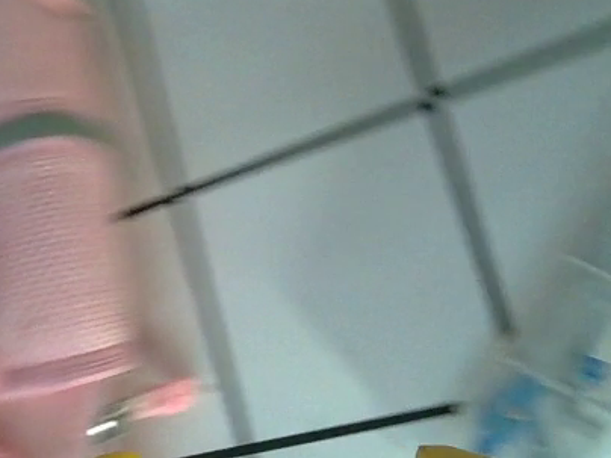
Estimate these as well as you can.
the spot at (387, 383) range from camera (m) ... 0.20
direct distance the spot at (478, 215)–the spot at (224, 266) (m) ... 0.09
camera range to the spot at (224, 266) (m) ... 0.22
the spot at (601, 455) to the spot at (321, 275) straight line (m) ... 0.10
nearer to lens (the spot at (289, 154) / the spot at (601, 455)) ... spot at (601, 455)
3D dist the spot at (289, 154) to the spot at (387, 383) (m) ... 0.09
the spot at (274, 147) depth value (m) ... 0.22
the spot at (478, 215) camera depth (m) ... 0.20
